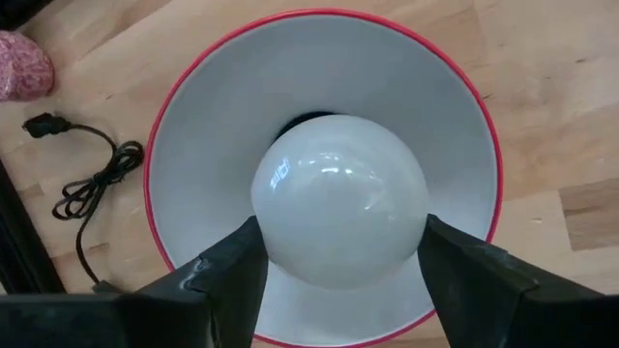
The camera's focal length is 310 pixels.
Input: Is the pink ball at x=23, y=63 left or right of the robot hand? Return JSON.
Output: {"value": "left"}
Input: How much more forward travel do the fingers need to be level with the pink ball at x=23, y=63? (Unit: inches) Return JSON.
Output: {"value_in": 8.1}
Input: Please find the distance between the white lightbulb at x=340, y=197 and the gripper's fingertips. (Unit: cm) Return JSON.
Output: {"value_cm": 2.5}
